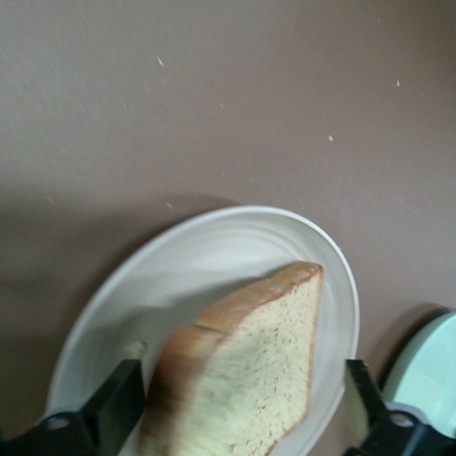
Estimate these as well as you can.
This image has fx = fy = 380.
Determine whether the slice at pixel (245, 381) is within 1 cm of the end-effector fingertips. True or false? False
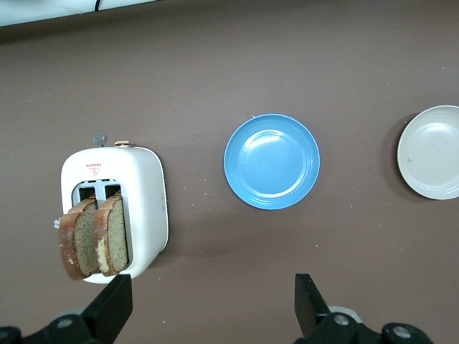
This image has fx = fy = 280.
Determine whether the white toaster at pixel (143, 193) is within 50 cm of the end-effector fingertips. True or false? True
